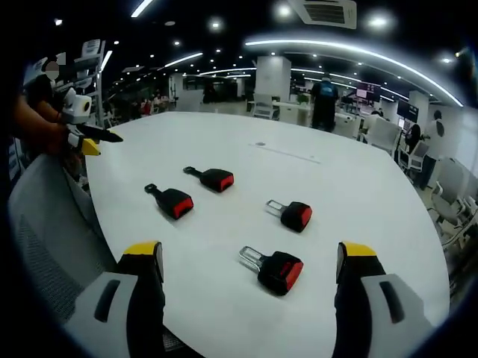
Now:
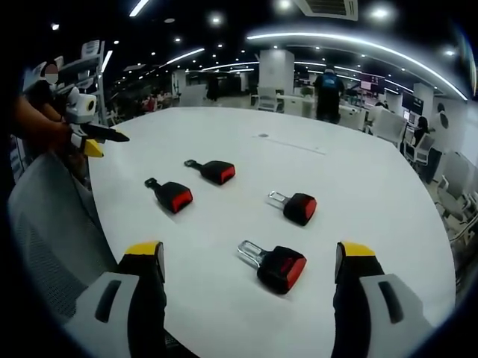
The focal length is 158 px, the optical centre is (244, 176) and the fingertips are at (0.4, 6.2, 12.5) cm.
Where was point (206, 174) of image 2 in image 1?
[205, 181]
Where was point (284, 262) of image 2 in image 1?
[283, 266]
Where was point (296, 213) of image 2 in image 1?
[293, 221]
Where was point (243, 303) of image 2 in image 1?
[244, 304]
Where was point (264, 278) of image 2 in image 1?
[264, 281]
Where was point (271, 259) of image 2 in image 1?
[270, 264]
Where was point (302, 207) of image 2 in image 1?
[298, 215]
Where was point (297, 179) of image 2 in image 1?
[294, 187]
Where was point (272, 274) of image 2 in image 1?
[272, 277]
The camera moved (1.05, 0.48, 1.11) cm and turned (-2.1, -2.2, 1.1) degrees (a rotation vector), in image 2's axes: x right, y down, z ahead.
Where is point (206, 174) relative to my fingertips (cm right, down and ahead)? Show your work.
In image 1: (205, 181)
Lens distortion: small
Corrected for the turn = (205, 181) rotated by (2.1, 2.2, -1.1) degrees = (211, 176)
Disparity in x = 211 - 206 = 5 px, too small to triangulate
Depth ≈ 34.6 cm
Right of the camera = (x - centre x) * depth / focal length = (206 - 244) * 34.6 / 158 = -8.3 cm
Down from the camera = (y - centre y) * depth / focal length = (174 - 176) * 34.6 / 158 = -0.4 cm
Offset = (right, down, depth) - fingertips = (-8.3, -0.4, 34.6) - (0.4, 6.2, 12.5) = (-8.7, -6.6, 22.1) cm
Between the fingers? no
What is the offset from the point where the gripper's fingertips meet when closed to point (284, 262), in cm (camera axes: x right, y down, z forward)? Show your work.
In image 1: (283, 266)
Lens distortion: too large to triangulate
Depth ≈ 15.5 cm
Right of the camera ≈ 4.6 cm
Down from the camera ≈ 9.8 cm
Offset = (right, down, depth) - fingertips = (4.6, 9.8, 15.5) - (0.4, 6.2, 12.5) = (4.2, 3.6, 3.0) cm
Between the fingers? no
